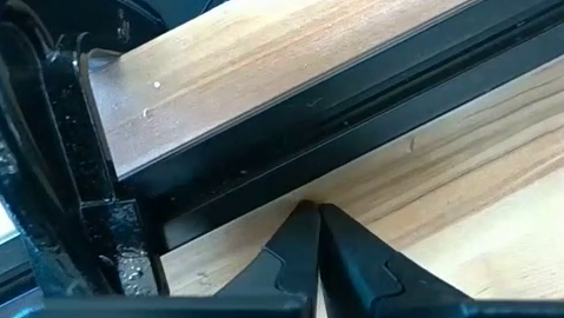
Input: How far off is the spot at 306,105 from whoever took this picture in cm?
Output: 8.7 centimeters
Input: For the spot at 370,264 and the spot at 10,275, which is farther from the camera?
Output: The spot at 10,275
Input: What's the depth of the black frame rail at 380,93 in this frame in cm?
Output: 9.0 centimeters
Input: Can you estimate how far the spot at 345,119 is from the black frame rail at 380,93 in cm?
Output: 1.0 centimeters
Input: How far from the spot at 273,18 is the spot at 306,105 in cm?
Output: 2.2 centimeters
